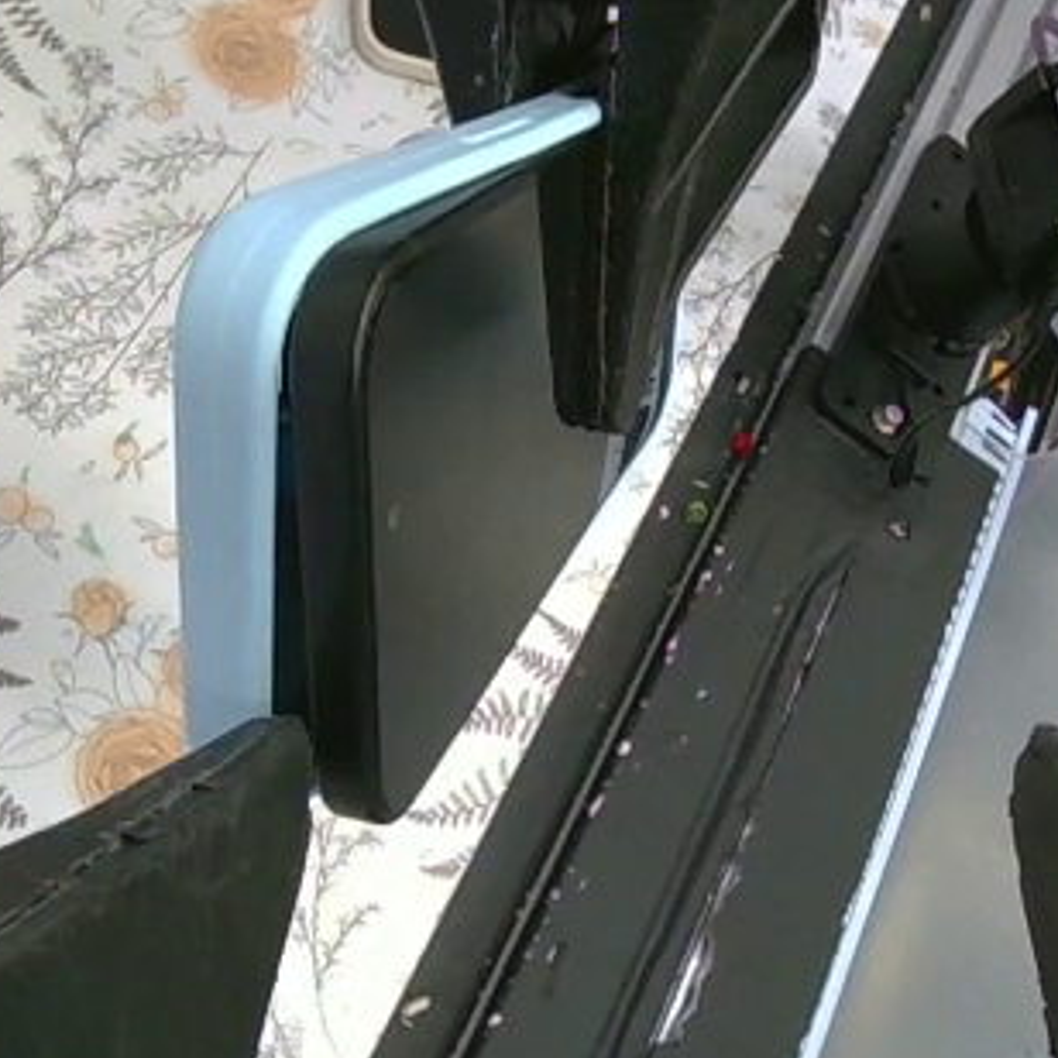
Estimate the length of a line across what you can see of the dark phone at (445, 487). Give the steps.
Actual size ≈ 6.8 cm
Edge pixels: (440, 755), (452, 202)
Apparent size = √((452 − 440)² + (755 − 202)²) = 553 px
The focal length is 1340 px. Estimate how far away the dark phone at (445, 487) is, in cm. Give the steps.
Distance = focal length × actual size / apparent size = 1340 × 6.8 / 553 = 16.5 cm
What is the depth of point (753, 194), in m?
0.643
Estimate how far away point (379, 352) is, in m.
0.135
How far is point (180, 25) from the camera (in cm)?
52.1
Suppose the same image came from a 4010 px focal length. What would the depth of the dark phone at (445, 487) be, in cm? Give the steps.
Distance = focal length × actual size / apparent size = 4010 × 6.8 / 553 = 49.3 cm
